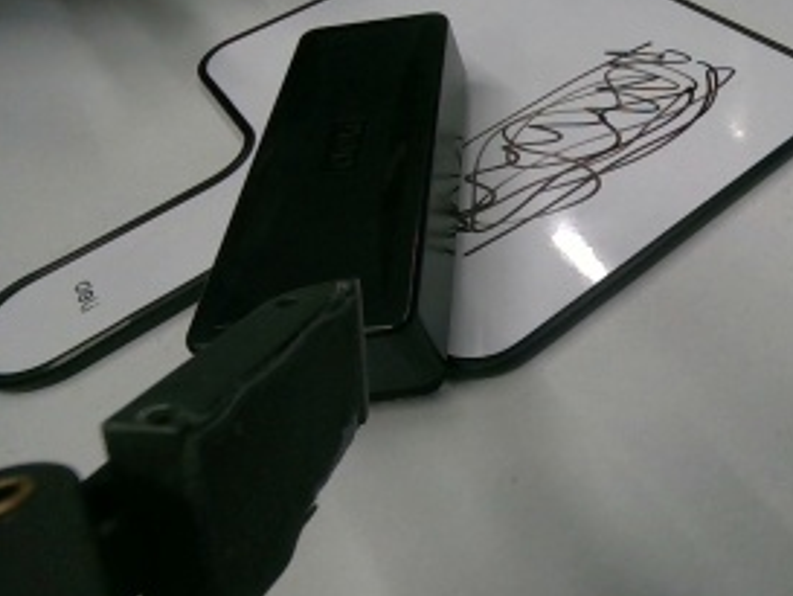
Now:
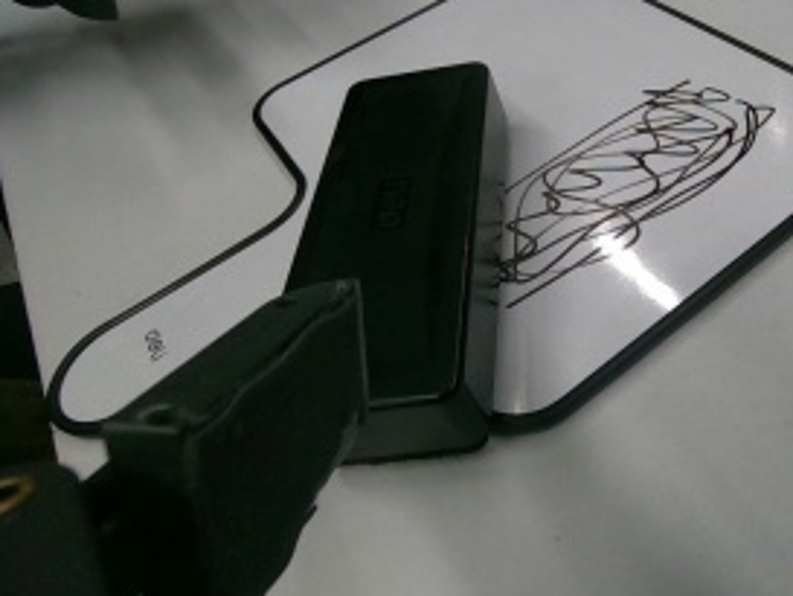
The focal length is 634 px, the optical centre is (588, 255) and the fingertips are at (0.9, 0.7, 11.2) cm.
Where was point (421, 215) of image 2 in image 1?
[374, 158]
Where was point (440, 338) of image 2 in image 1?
[392, 274]
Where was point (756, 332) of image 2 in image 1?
[716, 280]
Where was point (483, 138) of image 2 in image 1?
[441, 86]
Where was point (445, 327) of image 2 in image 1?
[399, 261]
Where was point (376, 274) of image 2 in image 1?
[326, 213]
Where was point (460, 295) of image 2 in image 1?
[414, 238]
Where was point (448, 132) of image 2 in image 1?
[405, 76]
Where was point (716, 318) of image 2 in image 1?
[677, 265]
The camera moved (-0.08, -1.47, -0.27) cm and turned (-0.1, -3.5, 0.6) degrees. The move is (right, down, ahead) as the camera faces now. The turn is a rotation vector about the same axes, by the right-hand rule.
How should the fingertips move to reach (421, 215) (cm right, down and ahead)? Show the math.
Same point in image 1: (374, 158)
Lens distortion: small
Without the rotation = (374, 158) rotated by (0.1, 3.5, -0.6) degrees = (415, 161)
Shift in y = 161 - 215 = -54 px
Pixels from centre = 161 - 255 = -94 px
Depth = (focal length × move down - pixels from centre × move ahead) / shift = (634 × (-1.47) - (-94) × (-0.27)) / (-54) = (-931.98 - 25.38) / (-54) = -957.36 / (-54) = 17.7 cm
Right of the camera = (x - centre x) × depth / focal length = (421 - 588) × 17.7 / 634 = -4.7 cm
Down from the camera = (y - centre y) × depth / focal length = (215 - 255) × 17.7 / 634 = -1.1 cm
Offset = (right, down, depth) - fingertips = (-4.7, -1.1, 17.7) - (0.9, 0.7, 11.2) = (-5.6, -1.8, 6.5) cm
Is that point where the fingertips would close? no
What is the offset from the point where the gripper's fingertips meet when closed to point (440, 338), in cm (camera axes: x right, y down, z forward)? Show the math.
Same point in image 1: (392, 274)
Lens distortion: small
Without the rotation = (392, 274) rotated by (0.1, 3.5, -0.6) degrees = (434, 274)
Shift in y = 274 - 338 = -64 px
Pixels from centre = 274 - 255 = 19 px
Depth = (focal length × move down - pixels from centre × move ahead) / shift = (634 × (-1.47) - 19 × (-0.27)) / (-64) = (-931.98 - (-5.13)) / (-64) = -926.85 / (-64) = 14.5 cm
Right of the camera = (x - centre x) × depth / focal length = (440 - 588) × 14.5 / 634 = -3.4 cm
Down from the camera = (y - centre y) × depth / focal length = (338 - 255) × 14.5 / 634 = 1.9 cm
Offset = (right, down, depth) - fingertips = (-3.4, 1.9, 14.5) - (0.9, 0.7, 11.2) = (-4.3, 1.2, 3.3) cm
Is that point where the fingertips would close? no
